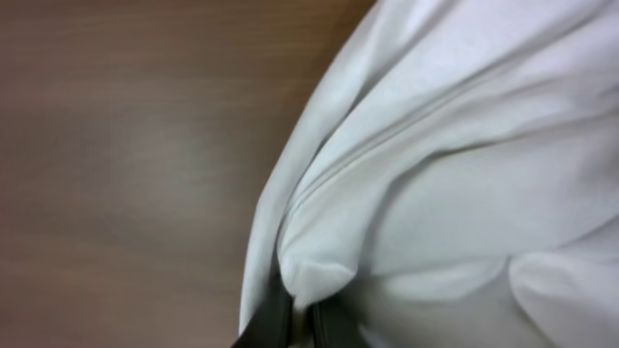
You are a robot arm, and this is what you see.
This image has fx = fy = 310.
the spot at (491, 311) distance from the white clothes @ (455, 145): 5.0 cm.
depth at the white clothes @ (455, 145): 8.7 cm.
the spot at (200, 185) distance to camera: 11.2 cm.
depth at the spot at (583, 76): 8.2 cm.
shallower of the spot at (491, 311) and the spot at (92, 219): The spot at (491, 311).
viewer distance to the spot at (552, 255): 8.7 cm.
